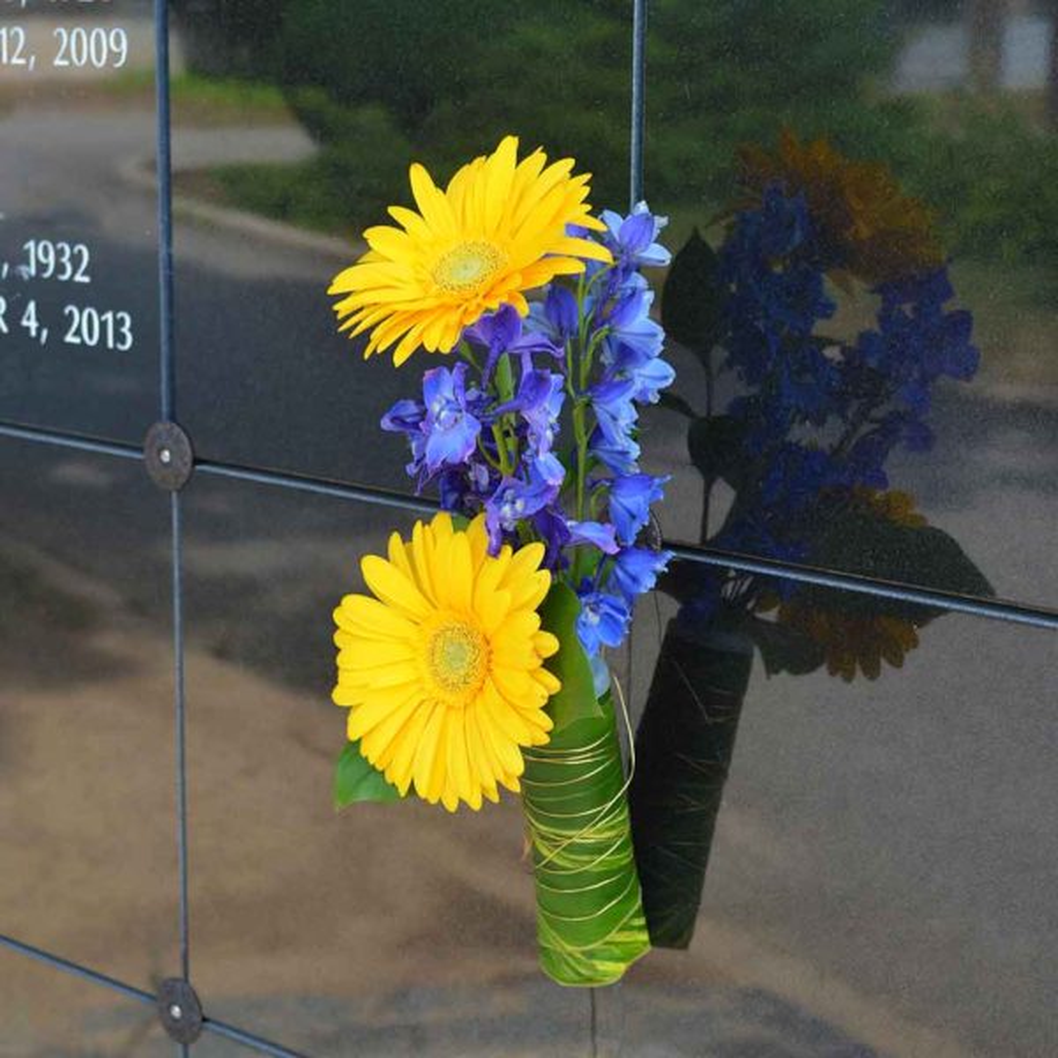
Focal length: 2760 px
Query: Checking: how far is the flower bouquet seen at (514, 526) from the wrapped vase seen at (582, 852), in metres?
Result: Approximately 0.163 metres.
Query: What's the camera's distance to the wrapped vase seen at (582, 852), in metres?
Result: Approximately 1.105 metres.
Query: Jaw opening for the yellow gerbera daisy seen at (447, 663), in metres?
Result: Approximately 0.105 metres.
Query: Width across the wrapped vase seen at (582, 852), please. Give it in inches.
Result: Approximately 1.6 inches.
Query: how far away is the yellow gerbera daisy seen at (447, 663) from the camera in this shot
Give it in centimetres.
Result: Approximately 99.6 centimetres.
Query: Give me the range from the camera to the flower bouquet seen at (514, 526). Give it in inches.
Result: Approximately 39.8 inches.
